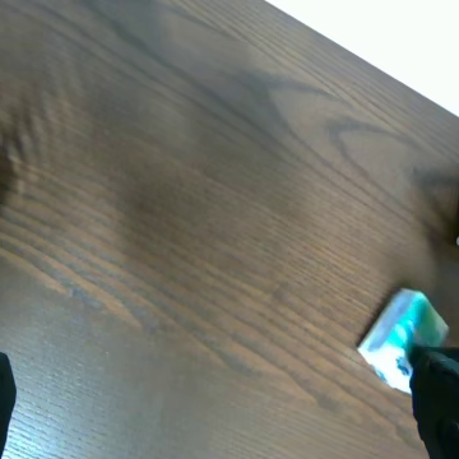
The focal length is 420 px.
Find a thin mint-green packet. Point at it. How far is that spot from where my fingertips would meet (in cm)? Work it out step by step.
Where the fingertips would meet: at (205, 377), depth: about 9.5 cm
Thin mint-green packet: at (408, 325), depth: about 35.5 cm
Forward = object depth - fingertip depth = 35.5 - 9.5 = 26.0 cm
Right of the fingertips: about 17.2 cm
Down from the fingertips: about 4.8 cm
Straight-line distance = sqrt(forward^2 + right^2 + down^2) = sqrt(26.0^2 + 17.2^2 + 4.8^2) = 31.5 cm
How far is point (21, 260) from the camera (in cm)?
31.3
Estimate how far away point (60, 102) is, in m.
0.35
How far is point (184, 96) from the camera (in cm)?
38.3
